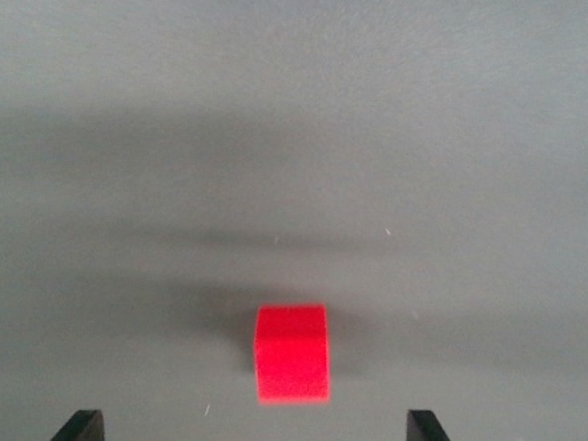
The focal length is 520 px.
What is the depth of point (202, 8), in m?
0.222
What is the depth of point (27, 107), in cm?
23.8
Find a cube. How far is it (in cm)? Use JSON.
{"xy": [290, 353], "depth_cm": 23.5}
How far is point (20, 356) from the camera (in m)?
0.287
